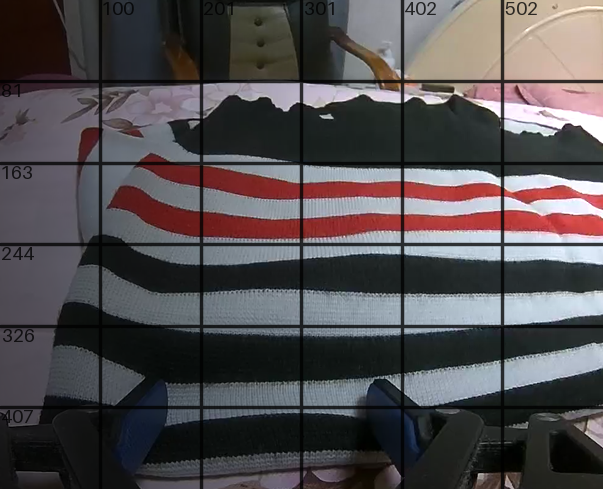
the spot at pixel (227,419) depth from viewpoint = 14 cm
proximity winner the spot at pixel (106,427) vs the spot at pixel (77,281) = The spot at pixel (106,427)
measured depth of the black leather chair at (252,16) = 117 cm
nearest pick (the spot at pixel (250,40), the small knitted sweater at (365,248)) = The small knitted sweater at (365,248)
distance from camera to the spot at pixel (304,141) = 29 cm
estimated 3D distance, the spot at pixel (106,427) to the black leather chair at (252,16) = 128 cm
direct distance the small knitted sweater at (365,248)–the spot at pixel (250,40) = 116 cm
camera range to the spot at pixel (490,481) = 13 cm
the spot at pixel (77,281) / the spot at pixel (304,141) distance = 18 cm
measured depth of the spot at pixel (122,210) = 20 cm
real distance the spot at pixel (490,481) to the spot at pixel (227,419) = 9 cm
